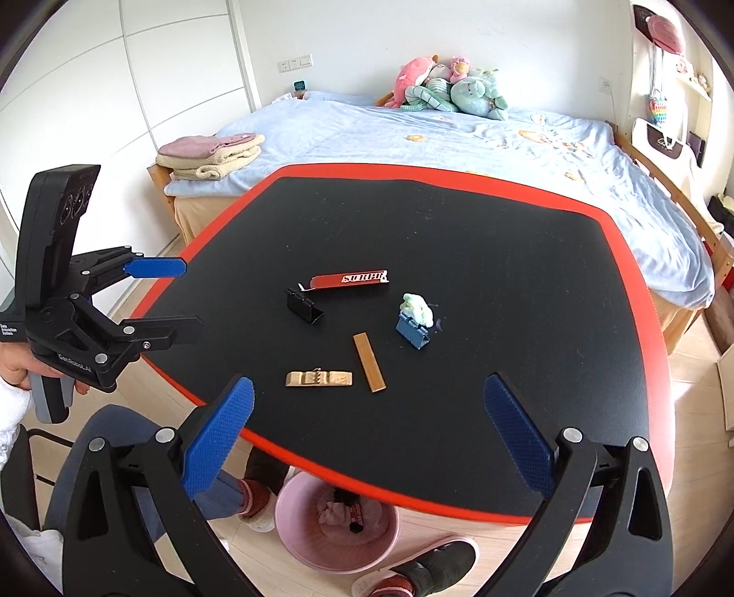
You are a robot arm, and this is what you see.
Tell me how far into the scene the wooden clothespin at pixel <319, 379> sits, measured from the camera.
Somewhere near 0.232 metres.

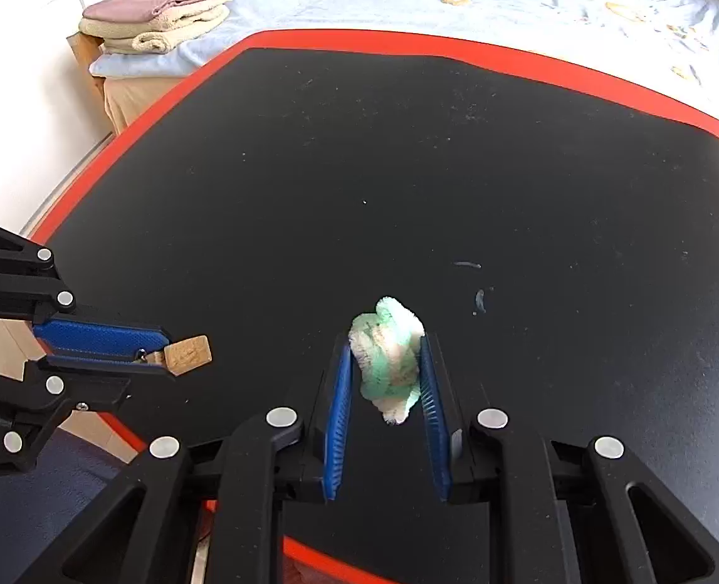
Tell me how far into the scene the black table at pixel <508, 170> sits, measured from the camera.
Somewhere near 0.263 metres.

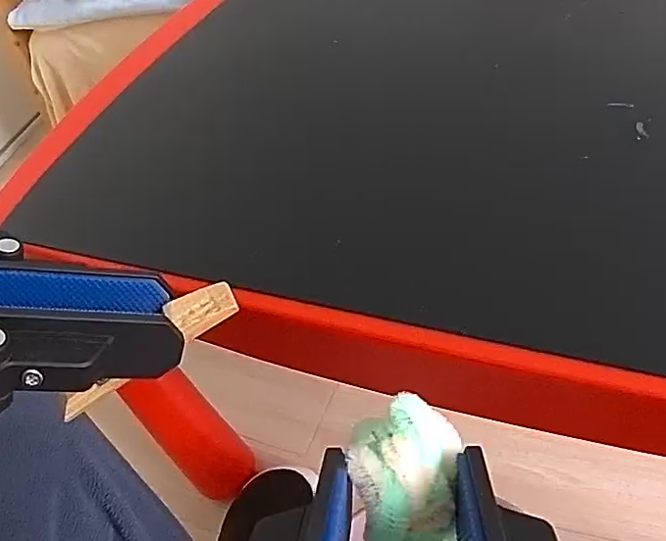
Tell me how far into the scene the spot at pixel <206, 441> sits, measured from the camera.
Somewhere near 0.641 metres.

